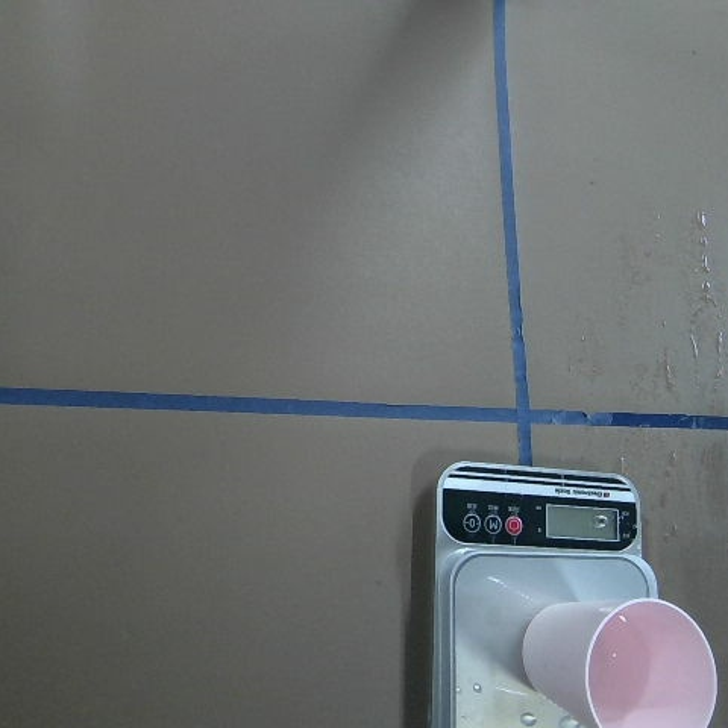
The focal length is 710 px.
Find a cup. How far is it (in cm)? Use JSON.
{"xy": [619, 663], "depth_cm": 41.1}
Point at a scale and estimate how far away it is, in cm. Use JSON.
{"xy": [531, 539], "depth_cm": 45.9}
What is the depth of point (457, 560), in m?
0.433
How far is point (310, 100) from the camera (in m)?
0.505
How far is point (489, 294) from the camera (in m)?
0.510
